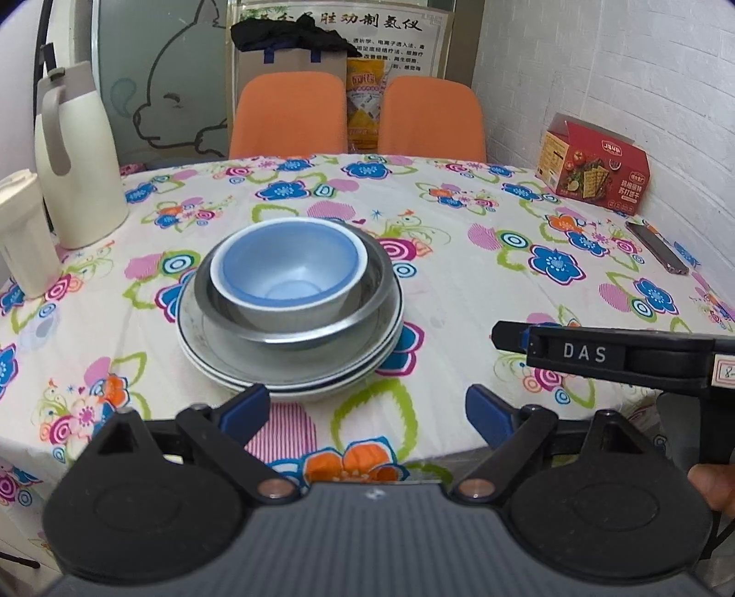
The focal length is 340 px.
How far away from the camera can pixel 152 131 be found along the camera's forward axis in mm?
1225

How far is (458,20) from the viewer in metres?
1.09

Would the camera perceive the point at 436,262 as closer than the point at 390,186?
Yes

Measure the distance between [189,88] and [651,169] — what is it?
1.74 m

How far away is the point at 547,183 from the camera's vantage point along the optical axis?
63.2cm

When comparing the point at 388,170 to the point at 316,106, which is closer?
the point at 388,170

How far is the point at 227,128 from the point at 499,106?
120.2cm

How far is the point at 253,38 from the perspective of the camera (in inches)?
36.23

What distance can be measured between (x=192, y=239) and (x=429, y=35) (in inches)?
55.73

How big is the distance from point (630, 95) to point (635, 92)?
0.74 inches

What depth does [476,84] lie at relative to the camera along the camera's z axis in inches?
50.26

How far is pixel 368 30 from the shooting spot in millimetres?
1105

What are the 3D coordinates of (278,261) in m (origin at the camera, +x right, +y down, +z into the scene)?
(-0.087, -0.038, 0.285)

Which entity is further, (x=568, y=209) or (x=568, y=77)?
(x=568, y=77)

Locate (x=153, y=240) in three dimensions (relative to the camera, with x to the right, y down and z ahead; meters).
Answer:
(-0.290, -0.084, 0.364)

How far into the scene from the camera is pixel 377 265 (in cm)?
25.4

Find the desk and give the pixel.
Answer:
[459, 285]

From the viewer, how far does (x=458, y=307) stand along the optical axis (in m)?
0.32
